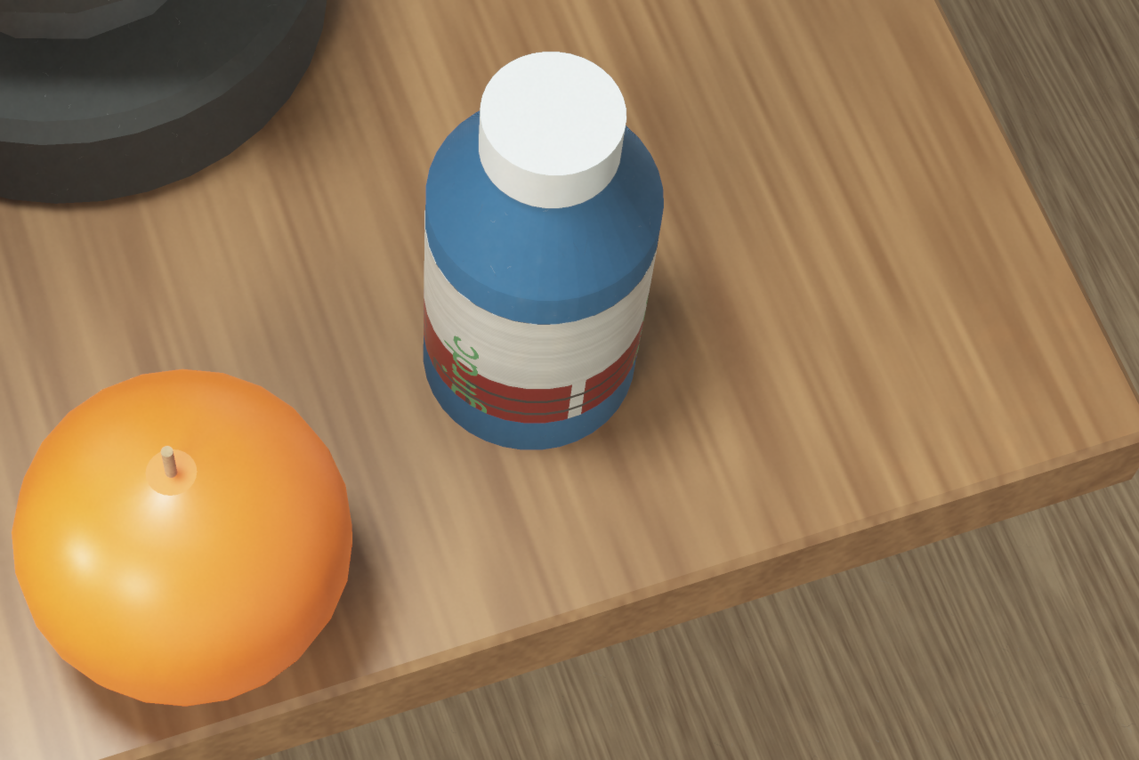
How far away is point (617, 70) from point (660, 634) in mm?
845

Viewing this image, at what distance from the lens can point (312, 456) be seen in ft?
1.72

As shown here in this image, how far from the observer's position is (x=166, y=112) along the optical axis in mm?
585

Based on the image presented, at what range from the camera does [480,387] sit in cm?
56.4

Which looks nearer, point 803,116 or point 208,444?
point 208,444

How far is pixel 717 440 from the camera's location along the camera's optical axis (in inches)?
23.27

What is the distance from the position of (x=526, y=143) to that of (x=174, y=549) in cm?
10.9

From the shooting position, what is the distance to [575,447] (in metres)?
0.59

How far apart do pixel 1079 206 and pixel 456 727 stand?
0.54 metres

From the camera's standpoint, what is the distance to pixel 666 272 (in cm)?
61.1

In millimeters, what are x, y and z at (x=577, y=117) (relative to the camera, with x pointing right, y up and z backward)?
(2, 54, -502)

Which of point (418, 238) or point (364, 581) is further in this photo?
point (418, 238)

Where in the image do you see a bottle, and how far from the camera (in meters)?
[538,255], 0.514 meters

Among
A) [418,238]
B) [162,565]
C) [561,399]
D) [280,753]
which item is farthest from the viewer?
[280,753]

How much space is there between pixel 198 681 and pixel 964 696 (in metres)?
0.99

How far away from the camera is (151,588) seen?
0.50 m

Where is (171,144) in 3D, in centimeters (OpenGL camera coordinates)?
(-9.7, 5.7, -59.5)

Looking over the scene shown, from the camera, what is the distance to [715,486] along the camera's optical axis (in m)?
0.59
